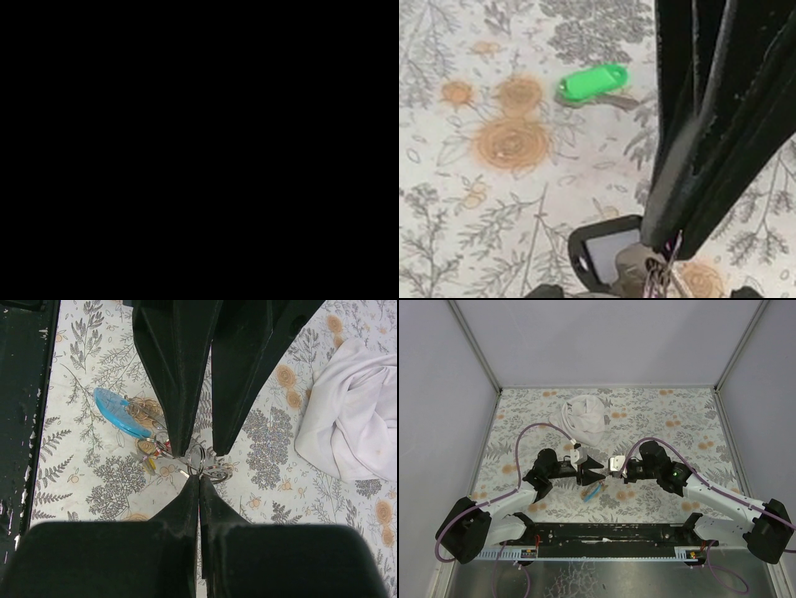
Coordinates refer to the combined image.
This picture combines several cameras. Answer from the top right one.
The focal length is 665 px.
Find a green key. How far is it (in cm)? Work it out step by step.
Pixel: (590, 82)
Endpoints: (559, 93), (626, 71)
Apparent span = √((626 − 559)² + (93 − 71)²) = 71 px
True span ≈ 4.7 cm
Distance from the camera = focal length × true span / apparent span = 665 × 4.7 / 71 = 44.0 cm
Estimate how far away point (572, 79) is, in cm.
41.9
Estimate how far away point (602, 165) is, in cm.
38.8
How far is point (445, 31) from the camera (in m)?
0.447
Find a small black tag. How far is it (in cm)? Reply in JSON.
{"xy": [606, 252], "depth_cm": 17.8}
